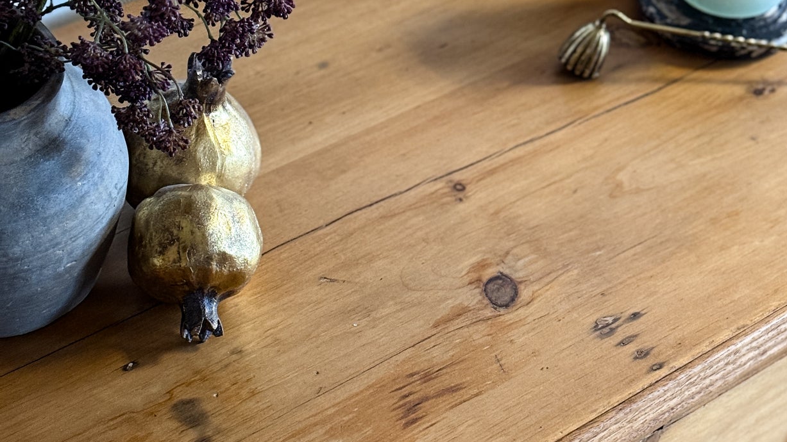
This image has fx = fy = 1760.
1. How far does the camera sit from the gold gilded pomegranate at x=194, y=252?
34.0 inches
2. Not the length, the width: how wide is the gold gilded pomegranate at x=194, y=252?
2.6 inches
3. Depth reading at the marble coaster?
41.8 inches
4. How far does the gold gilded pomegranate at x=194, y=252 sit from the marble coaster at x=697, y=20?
14.5 inches
